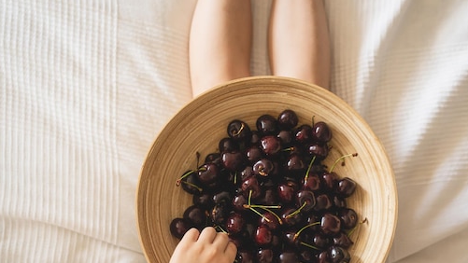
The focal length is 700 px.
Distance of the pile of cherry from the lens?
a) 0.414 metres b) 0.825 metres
b) 0.825 metres
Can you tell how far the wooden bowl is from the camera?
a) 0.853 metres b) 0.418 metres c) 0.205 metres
a) 0.853 metres
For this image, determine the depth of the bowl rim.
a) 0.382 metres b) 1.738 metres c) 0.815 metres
c) 0.815 metres
